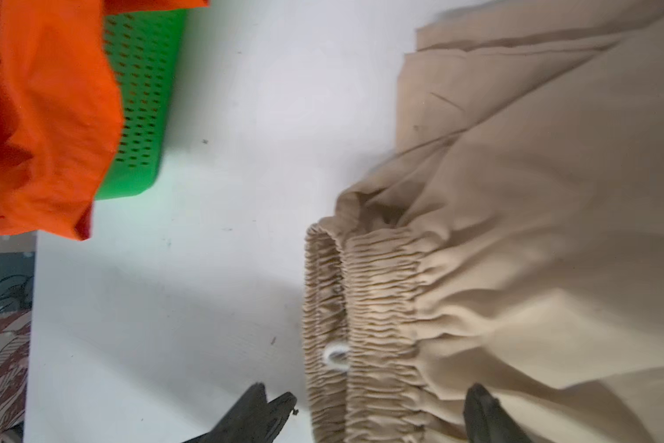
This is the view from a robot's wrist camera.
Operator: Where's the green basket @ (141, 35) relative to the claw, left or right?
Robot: left
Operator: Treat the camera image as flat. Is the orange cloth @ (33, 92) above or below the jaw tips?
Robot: above
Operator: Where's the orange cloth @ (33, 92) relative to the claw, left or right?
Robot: left
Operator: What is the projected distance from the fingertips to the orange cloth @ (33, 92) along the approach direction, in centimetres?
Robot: ~16.4cm
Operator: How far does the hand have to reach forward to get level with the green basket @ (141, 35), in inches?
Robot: ~9.6in
